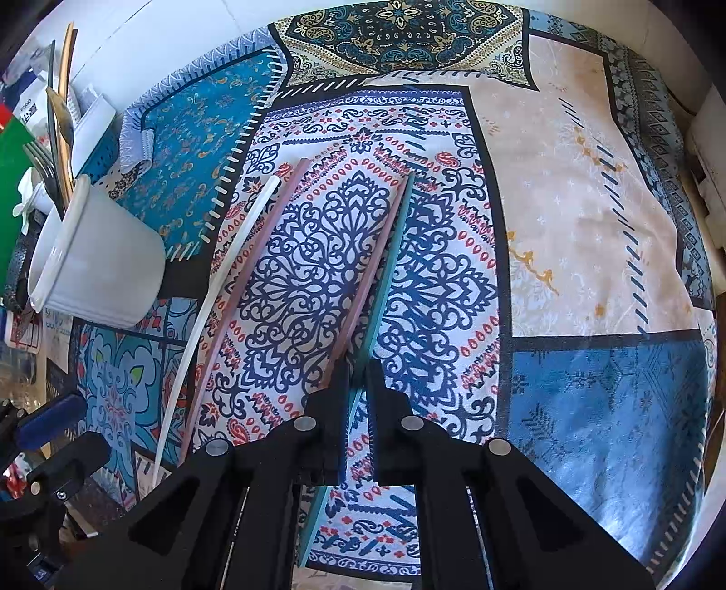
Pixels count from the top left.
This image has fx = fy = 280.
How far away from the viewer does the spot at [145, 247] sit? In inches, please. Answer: ~6.0 in
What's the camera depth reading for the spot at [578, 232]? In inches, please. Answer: ~4.7 in
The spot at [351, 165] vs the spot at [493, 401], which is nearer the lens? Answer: the spot at [493, 401]
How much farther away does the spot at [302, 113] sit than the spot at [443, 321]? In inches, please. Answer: ~2.4 in
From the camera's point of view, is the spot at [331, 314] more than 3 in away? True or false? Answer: true
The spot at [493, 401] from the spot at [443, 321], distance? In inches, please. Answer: ~1.8 in
